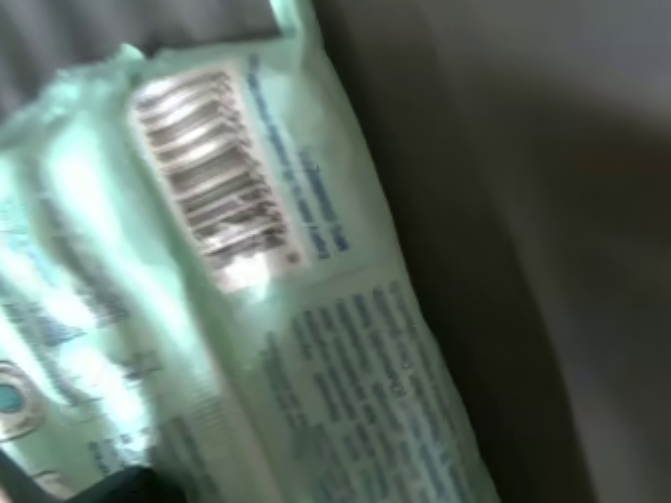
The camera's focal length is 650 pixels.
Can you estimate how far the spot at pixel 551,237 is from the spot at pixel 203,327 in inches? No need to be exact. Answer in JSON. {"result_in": 2}
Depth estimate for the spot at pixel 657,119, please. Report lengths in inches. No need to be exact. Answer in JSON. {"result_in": 3}
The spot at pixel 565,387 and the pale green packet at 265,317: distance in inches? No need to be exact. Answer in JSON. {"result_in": 2}
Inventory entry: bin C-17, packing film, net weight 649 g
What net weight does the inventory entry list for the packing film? 649 g
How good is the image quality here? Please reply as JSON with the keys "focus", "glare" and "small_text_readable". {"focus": "blurry", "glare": "bright reflections on the shiny plastic", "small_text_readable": false}
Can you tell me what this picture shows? It shows the back of a shiny, pale green plastic packet with a barcode and blurry dark printed text, against a plain grey background.
